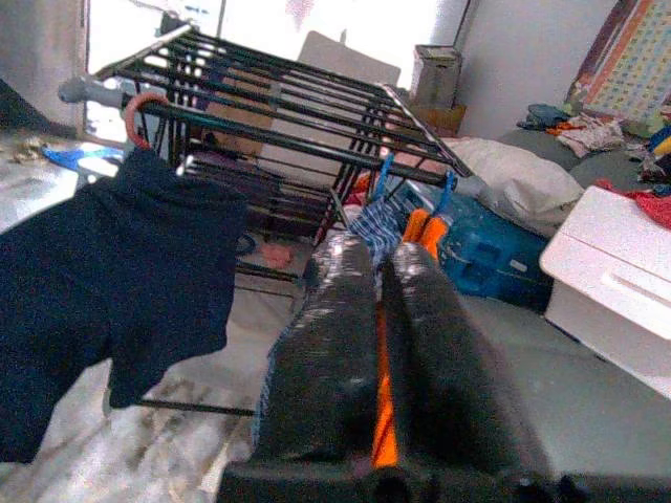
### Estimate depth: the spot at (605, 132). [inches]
59.4

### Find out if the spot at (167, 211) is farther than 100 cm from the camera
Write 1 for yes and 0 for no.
0

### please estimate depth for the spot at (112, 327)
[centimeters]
47.4

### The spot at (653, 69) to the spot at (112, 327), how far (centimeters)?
194.2

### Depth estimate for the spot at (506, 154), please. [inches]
45.3

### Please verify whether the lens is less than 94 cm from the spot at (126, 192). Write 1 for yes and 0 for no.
1

